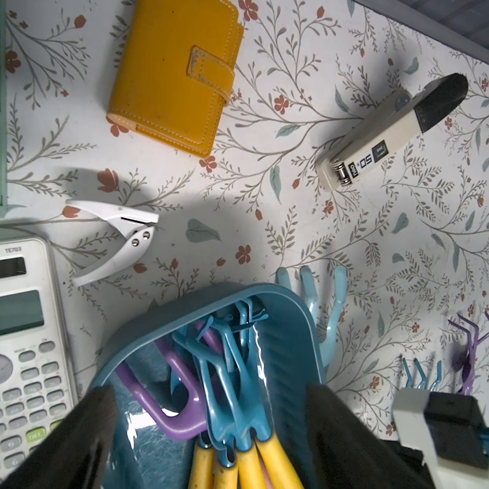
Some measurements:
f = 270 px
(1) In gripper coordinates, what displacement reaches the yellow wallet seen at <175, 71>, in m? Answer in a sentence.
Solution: The TCP reaches the yellow wallet seen at <175, 71> after a tool-frame translation of 0.021m to the left, 0.102m up and 0.155m forward.
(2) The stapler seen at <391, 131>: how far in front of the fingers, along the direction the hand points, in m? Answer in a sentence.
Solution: For the fingertips to be even with the stapler seen at <391, 131>, the arm must advance 0.195m.
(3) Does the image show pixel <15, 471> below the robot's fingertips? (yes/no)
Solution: Yes.
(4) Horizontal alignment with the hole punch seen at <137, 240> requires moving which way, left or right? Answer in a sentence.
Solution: Compared with the jaws, the hole punch seen at <137, 240> is off to the left.
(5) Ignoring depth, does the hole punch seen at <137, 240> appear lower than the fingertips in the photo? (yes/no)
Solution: No.
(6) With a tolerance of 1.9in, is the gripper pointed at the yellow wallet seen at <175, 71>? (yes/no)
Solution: no
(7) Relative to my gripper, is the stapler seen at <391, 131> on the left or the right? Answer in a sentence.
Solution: To reach the stapler seen at <391, 131>, the hand has to go right.
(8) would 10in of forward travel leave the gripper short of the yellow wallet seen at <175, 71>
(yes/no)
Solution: no
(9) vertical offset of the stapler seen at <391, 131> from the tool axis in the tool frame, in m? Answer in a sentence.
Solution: In gripper coordinates, the vertical correction needed to align with the stapler seen at <391, 131> is 0.062m up.
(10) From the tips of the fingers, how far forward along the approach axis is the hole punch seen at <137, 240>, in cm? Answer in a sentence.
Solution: The approach depth from the fingertips to the hole punch seen at <137, 240> is about 10.6cm.
